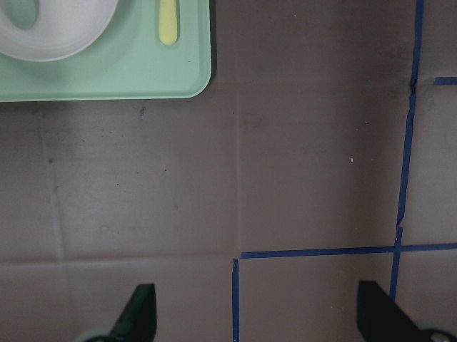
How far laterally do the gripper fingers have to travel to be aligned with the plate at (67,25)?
left: 20.8 cm
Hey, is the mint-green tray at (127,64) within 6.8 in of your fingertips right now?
no
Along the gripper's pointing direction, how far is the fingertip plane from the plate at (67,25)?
25.3 cm
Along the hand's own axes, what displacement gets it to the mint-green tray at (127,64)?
left: 14.0 cm; up: 16.4 cm; forward: 26.4 cm
